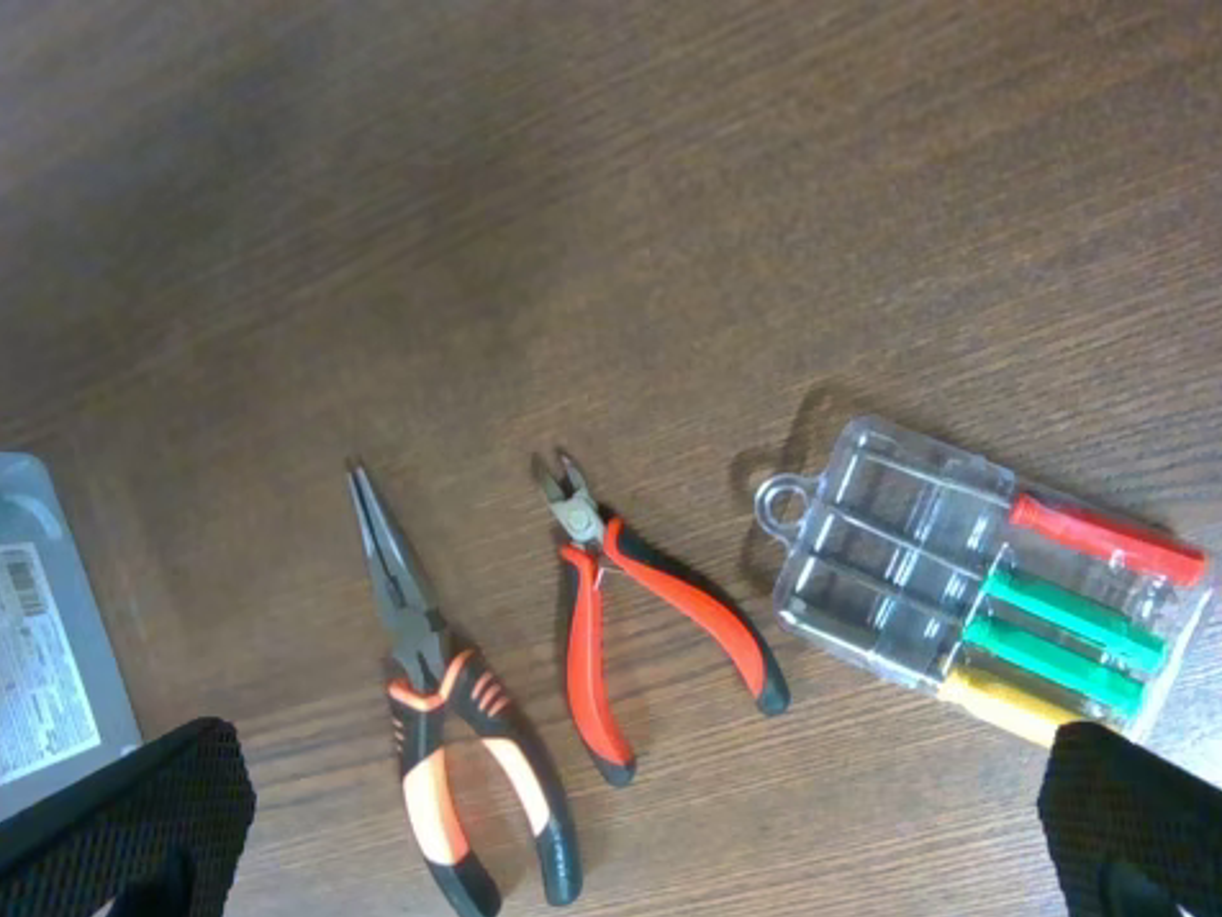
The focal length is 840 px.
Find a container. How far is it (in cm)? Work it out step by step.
Pixel: (1005, 599)
Edges: (758, 492), (1176, 670)
Size in the image = sqrt((1176 - 758)**2 + (670 - 492)**2) = 454 px
Physical size ~ 13.2 cm
Depth = focal length * physical size / size in the image = 840 * 13.2 / 454 = 24.4 cm
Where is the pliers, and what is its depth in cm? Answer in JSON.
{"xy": [447, 684], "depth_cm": 28.6}
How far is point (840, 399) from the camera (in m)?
0.269
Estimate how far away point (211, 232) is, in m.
0.321
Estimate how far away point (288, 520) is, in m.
0.316
